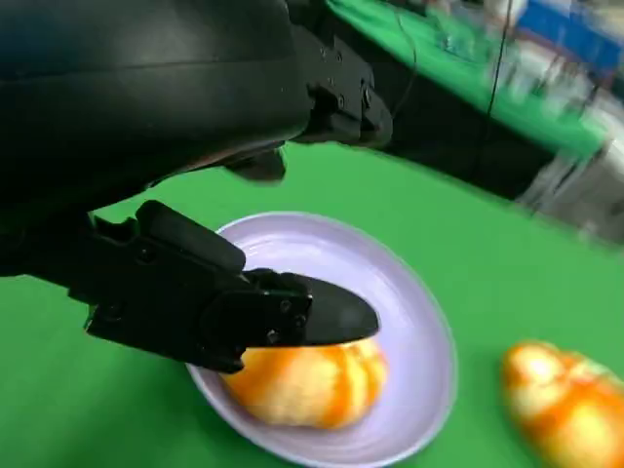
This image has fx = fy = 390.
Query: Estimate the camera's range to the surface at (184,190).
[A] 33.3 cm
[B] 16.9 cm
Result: A
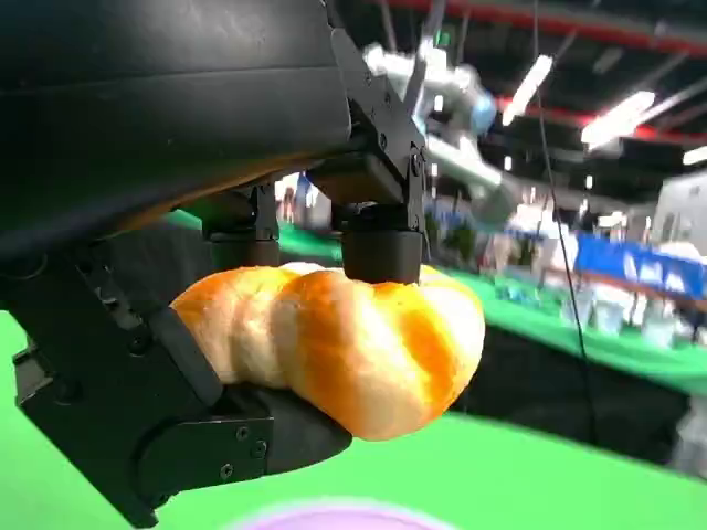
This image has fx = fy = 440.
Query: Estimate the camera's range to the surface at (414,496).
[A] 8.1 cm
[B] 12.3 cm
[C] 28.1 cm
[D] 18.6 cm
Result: C
